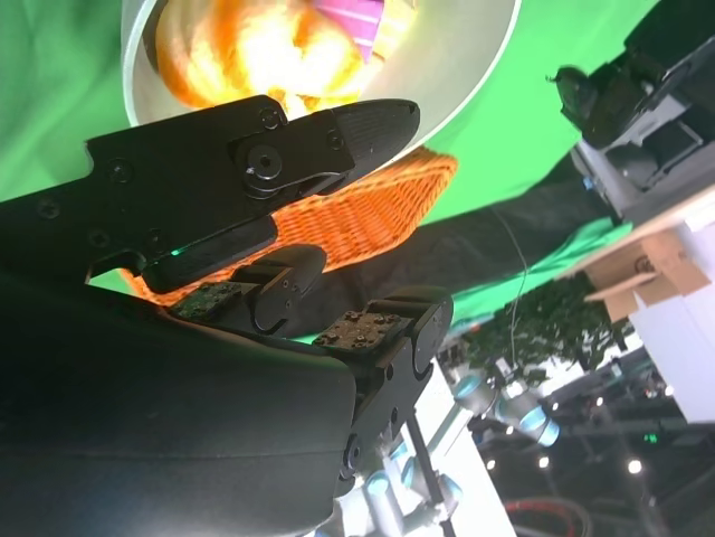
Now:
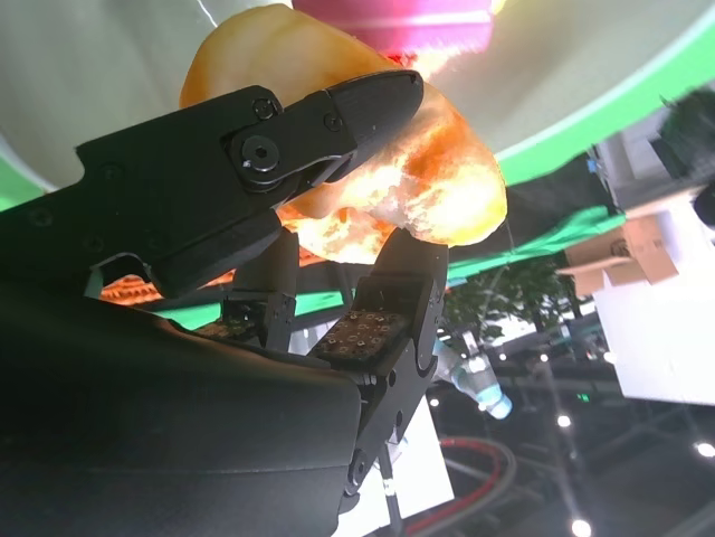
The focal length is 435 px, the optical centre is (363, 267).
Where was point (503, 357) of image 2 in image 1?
[555, 406]
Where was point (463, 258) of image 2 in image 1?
[478, 283]
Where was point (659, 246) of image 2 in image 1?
[684, 258]
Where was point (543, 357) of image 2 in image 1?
[599, 401]
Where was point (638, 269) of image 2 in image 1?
[668, 283]
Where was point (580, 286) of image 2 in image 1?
[613, 311]
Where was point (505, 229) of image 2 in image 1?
[516, 253]
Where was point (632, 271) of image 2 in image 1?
[663, 287]
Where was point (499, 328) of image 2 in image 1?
[543, 371]
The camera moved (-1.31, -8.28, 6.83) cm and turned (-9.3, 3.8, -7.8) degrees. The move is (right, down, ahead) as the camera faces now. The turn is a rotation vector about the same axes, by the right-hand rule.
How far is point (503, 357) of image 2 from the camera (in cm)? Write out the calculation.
Match in image 1: (555, 406)
Lens distortion: small
Without the rotation = (555, 406) rotated by (9.3, -3.8, 7.8) degrees = (500, 350)
Disparity in y = 350 − 357 = -7 px, too small to triangulate
Estimated depth ≈ 562.5 cm
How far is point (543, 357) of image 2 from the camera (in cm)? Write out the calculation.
Match in image 1: (599, 401)
Lens distortion: small
Without the rotation = (599, 401) rotated by (9.3, -3.8, 7.8) degrees = (540, 350)
Disparity in y = 350 − 357 = -7 px, too small to triangulate
Estimated depth ≈ 557.0 cm
